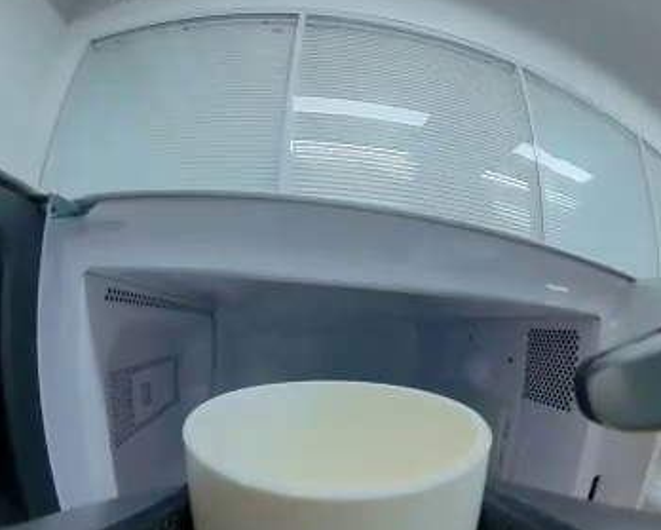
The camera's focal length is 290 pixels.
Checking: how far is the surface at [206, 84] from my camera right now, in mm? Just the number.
1155

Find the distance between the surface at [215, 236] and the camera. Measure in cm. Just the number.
11.3

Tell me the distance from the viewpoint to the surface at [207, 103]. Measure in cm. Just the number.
113.5

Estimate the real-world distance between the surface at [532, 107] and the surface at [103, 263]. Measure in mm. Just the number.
1830

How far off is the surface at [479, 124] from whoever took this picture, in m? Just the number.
1.224

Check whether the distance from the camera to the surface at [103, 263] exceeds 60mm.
Yes

